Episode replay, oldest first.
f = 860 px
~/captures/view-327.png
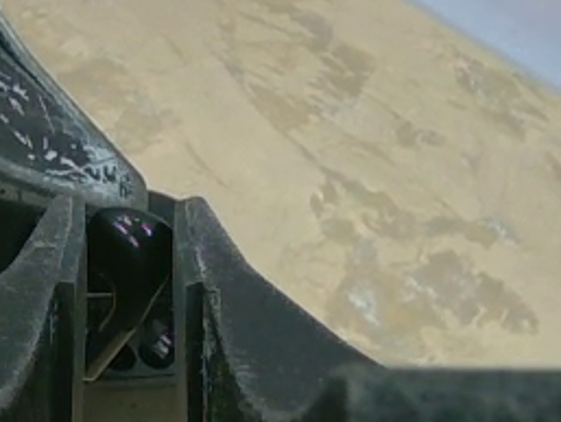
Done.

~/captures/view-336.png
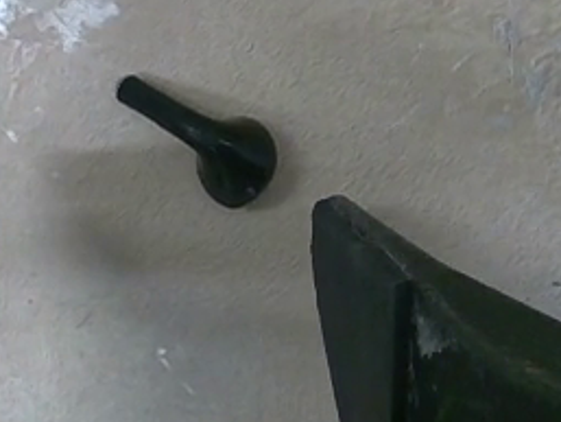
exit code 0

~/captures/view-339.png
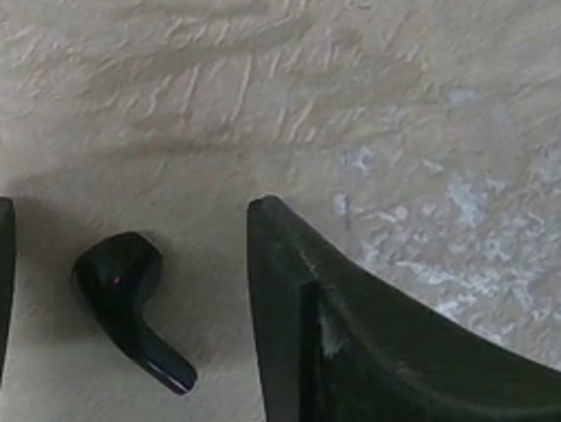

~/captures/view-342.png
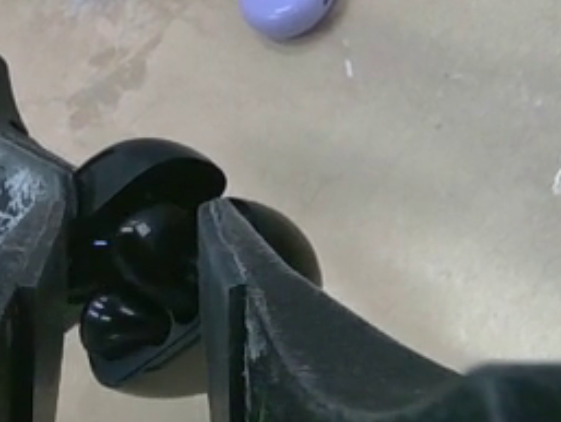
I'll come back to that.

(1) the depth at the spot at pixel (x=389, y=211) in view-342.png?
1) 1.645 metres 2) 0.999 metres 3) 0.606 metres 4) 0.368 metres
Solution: 4
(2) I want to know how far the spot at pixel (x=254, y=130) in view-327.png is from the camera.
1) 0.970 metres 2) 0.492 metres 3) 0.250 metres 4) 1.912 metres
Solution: 2
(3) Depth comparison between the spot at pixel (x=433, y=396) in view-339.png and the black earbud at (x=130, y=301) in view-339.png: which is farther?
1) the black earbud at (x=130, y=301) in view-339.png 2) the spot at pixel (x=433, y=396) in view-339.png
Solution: 1
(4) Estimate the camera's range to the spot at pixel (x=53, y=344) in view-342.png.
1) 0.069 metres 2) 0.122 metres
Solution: 2
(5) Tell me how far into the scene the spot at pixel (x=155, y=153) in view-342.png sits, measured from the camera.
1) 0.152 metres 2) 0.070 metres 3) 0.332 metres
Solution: 1
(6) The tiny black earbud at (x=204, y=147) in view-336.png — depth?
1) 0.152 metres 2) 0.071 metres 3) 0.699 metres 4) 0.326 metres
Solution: 1
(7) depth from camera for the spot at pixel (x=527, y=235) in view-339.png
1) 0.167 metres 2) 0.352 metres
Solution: 1
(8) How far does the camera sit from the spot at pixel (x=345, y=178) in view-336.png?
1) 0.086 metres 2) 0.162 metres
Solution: 2
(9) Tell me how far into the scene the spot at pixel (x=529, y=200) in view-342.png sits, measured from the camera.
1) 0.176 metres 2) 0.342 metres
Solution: 2
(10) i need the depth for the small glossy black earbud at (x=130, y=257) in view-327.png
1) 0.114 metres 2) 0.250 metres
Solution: 1
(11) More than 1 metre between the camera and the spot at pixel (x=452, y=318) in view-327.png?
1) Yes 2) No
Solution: 2
